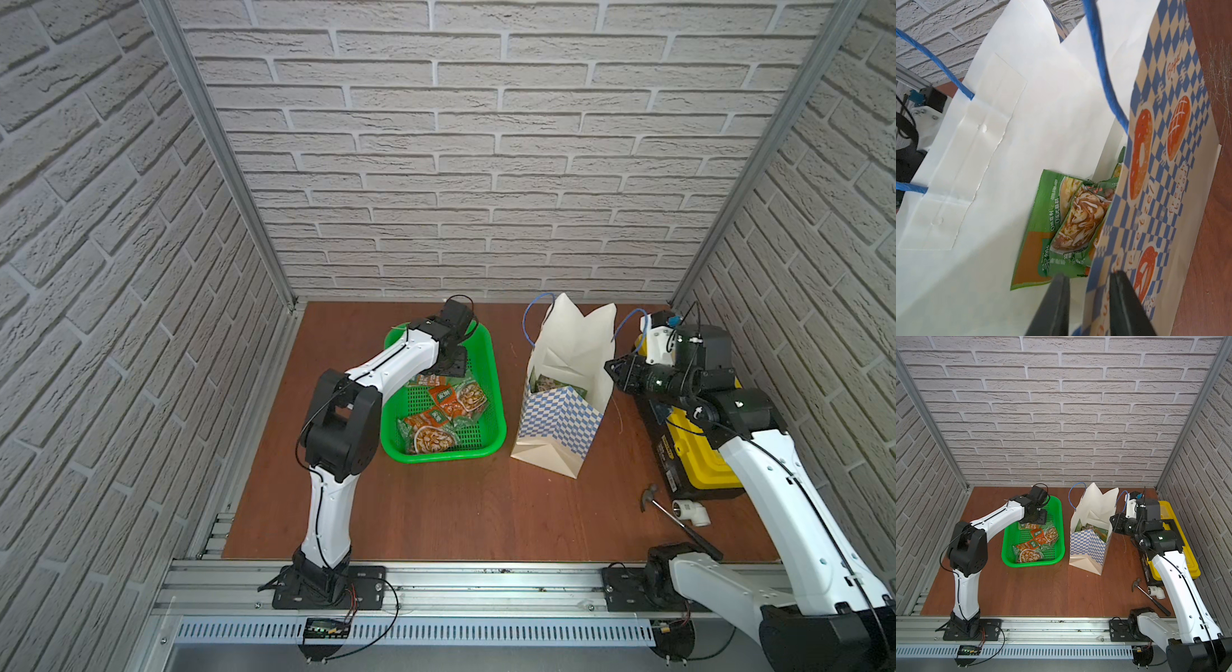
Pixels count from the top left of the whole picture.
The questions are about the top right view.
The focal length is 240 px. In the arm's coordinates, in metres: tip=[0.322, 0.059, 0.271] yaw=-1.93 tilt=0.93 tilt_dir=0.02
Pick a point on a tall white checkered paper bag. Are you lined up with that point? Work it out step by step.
Tall white checkered paper bag: pixel (984, 201)
Spot straight below the gripper: (1094, 287)
Error right in the image ≈ -0.140 m
Error up in the image ≈ 0.053 m
Image right, in the arm's axes = (cos(yaw), sin(yaw)) = (cos(-1.93), sin(-1.93)) = (-0.352, -0.936)
Image up, in the arm's axes = (-sin(yaw), cos(yaw)) = (0.936, -0.352)
Move = error right * image right + error up * image up = -0.140 * (-0.352, -0.936) + 0.053 * (0.936, -0.352) = (0.099, 0.112) m
Target = tip + move = (0.322, 0.059) + (0.099, 0.112) = (0.421, 0.171) m
Distance to move = sqrt(0.099^2 + 0.112^2) = 0.149 m
Lined up (within 0.02 m)? 0.149 >= 0.02, so no
